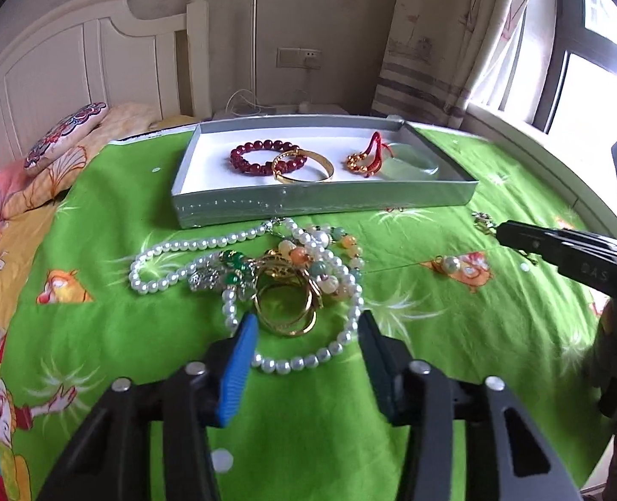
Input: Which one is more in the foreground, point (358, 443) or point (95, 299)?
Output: point (358, 443)
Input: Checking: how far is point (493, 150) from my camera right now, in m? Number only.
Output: 0.431
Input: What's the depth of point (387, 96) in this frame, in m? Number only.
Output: 0.728
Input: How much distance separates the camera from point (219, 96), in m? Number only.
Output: 0.860
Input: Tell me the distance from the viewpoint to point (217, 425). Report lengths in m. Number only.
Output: 0.062
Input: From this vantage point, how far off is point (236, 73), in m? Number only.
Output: 0.814
